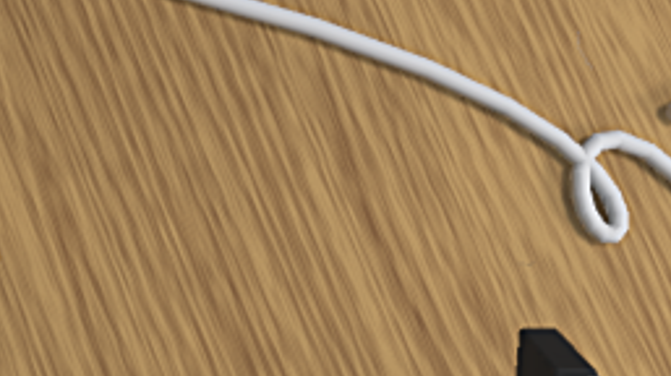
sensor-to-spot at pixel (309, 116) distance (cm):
26.1
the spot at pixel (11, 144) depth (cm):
23.7
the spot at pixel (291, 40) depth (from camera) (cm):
26.5
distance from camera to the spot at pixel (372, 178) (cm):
26.2
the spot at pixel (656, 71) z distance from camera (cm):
29.5
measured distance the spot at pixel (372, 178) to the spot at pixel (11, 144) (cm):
10.4
